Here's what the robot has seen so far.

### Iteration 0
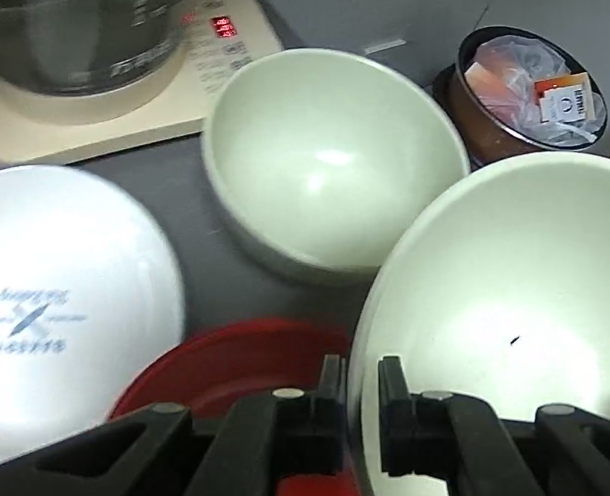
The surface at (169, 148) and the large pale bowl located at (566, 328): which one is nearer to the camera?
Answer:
the large pale bowl located at (566, 328)
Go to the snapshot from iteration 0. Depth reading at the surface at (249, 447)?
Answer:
8.4 cm
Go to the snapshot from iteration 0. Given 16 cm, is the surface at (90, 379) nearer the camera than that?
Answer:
no

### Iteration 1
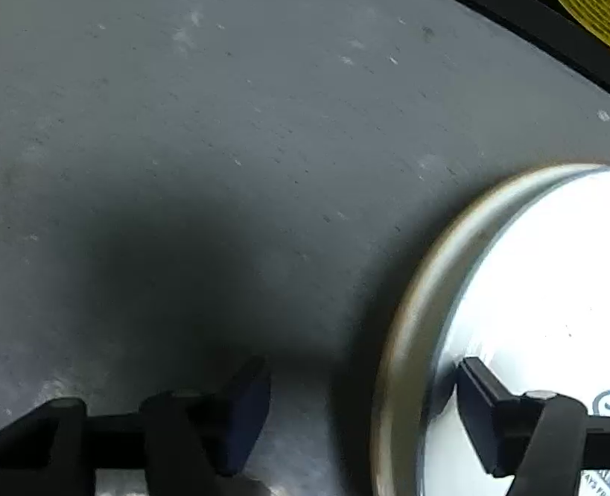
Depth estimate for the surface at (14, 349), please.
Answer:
16.8 cm

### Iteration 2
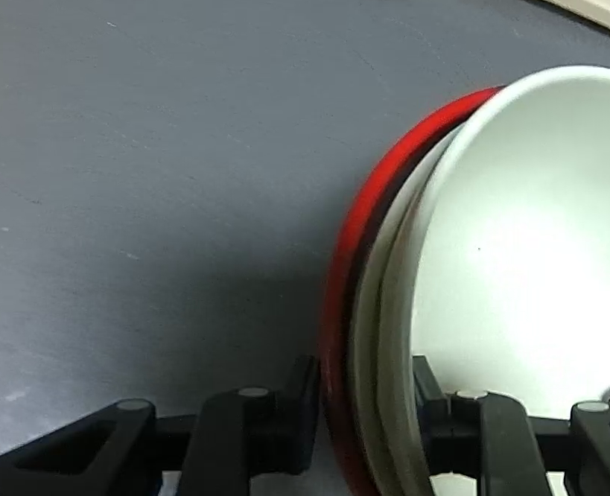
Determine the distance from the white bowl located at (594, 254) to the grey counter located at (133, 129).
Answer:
19.8 cm
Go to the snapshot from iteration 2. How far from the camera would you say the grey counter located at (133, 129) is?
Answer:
23.7 cm
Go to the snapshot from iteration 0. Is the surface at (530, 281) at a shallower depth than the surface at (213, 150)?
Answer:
yes
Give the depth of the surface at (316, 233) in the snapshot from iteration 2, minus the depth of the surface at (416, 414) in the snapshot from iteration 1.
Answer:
9.8 cm
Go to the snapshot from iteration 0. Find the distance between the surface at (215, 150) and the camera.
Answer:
28.9 cm
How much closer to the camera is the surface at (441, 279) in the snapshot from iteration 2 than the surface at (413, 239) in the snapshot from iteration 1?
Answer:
3.2 cm
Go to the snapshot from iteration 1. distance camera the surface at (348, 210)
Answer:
20.5 cm
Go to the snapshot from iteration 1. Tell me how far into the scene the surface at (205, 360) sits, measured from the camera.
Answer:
18.2 cm
